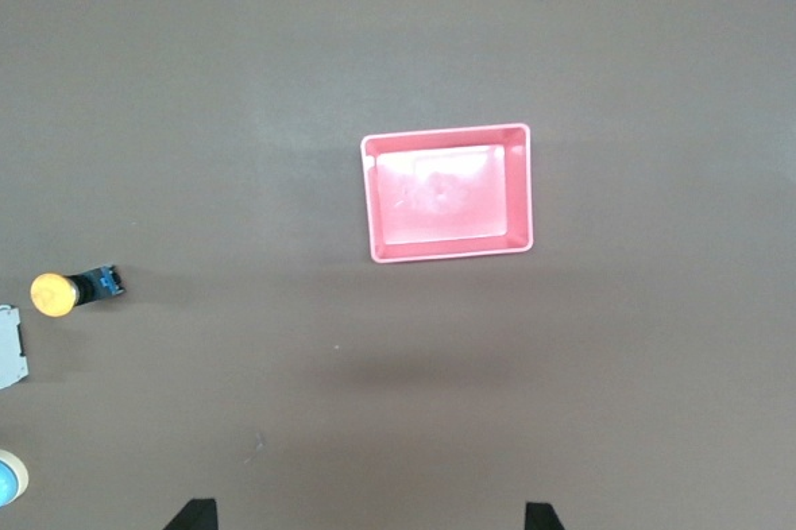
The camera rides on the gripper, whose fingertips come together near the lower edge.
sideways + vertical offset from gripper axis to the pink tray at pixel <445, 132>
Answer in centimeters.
Move 4.4cm to the right and 19.2cm up.
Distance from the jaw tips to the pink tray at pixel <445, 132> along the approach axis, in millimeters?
That'd be 310mm.
